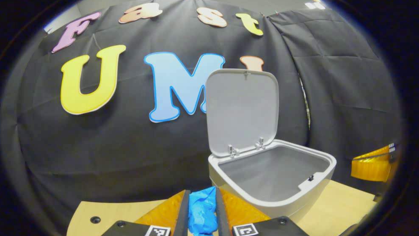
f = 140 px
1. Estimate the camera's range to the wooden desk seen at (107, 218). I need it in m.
About 0.282 meters
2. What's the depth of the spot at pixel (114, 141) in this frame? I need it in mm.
About 431 millimeters
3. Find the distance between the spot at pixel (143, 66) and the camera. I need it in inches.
About 19.0 inches
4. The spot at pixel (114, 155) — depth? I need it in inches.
About 16.8 inches
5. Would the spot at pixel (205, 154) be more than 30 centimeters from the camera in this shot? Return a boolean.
True
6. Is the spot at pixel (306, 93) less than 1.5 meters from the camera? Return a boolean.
True
